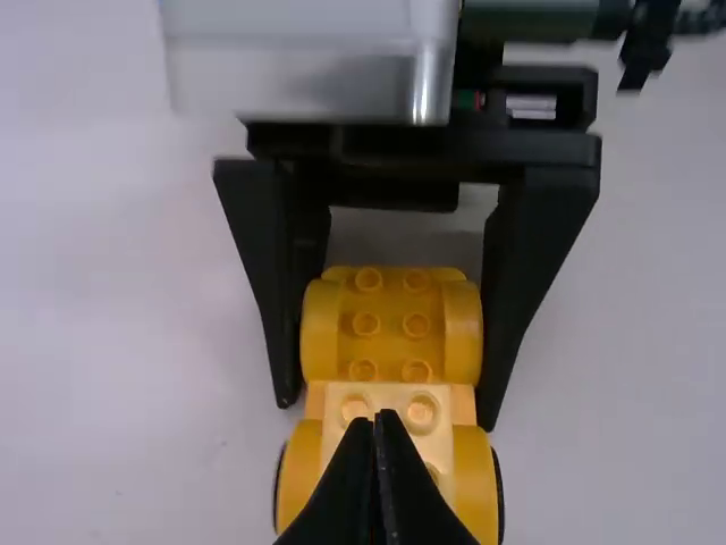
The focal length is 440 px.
Prompt: Next, the distance between the surface at (512, 55) and the pale block seen at (354, 408).
A: 209 mm
B: 118 mm
Response: A

Prompt: What distance is there between the surface at (579, 19) and the surface at (625, 509)?
A: 137 mm
B: 78 mm
C: 45 mm
D: 26 mm
Response: A

Prompt: the depth at the pale block seen at (354, 408)?
A: 117 mm
B: 188 mm
Response: A

Prompt: Tell me the distance between the camera and the surface at (401, 115).
A: 40 mm
B: 71 mm
C: 124 mm
D: 216 mm
Response: B

Prompt: Estimate depth: the surface at (478, 409).
A: 138 mm
B: 194 mm
Response: A

Prompt: Estimate the camera's range to the surface at (701, 360).
A: 646 mm
B: 403 mm
C: 157 mm
D: 251 mm
Response: C

